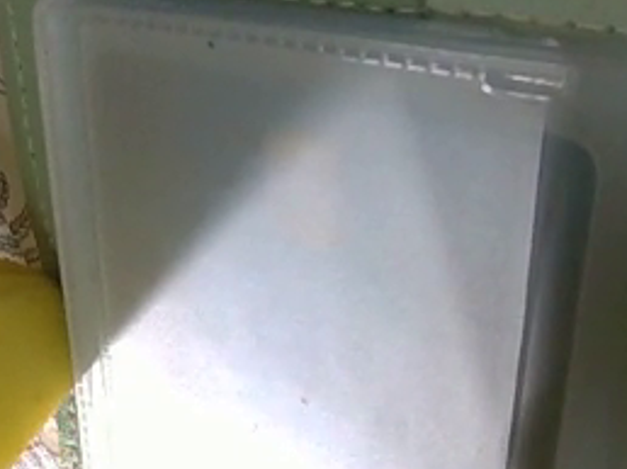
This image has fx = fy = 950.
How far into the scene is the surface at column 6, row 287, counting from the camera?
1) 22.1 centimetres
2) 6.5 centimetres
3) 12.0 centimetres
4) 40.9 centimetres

3)

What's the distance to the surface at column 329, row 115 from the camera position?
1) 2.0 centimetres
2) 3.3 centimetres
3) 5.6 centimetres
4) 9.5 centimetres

4)

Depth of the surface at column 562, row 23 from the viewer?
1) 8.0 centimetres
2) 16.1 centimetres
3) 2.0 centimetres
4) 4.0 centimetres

1)

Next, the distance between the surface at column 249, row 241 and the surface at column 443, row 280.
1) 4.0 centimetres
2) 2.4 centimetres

2)

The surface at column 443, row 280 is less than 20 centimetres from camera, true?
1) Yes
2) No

1)

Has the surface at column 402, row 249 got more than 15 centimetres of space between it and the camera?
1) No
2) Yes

1)

